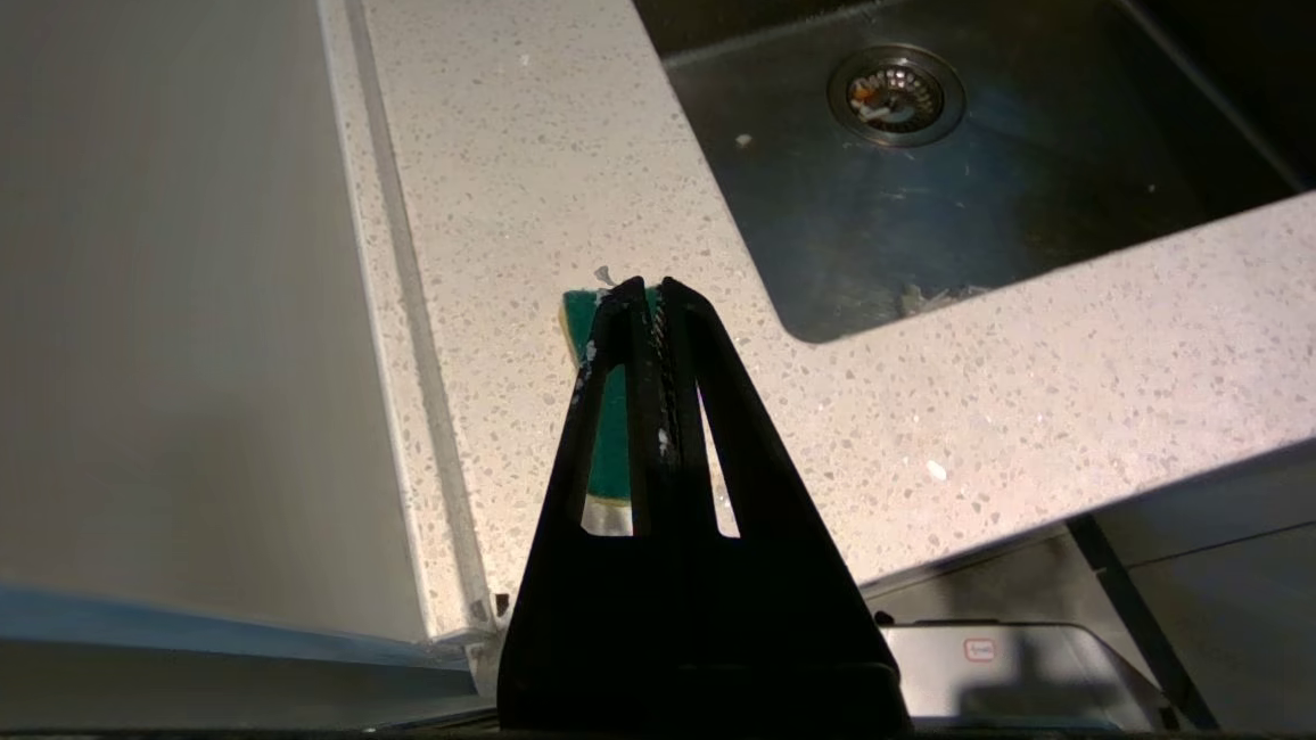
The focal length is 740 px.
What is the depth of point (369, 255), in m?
0.347
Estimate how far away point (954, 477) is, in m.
0.300
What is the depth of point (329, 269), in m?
0.294
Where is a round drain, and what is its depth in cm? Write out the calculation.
Pixel: (898, 98)
Edge pixels: (828, 96), (964, 96)
Apparent size = 964 - 828 = 136 px
True size: about 11.9 cm
Distance = focal length * true size / apparent size = 740 * 11.9 / 136 = 64.8 cm
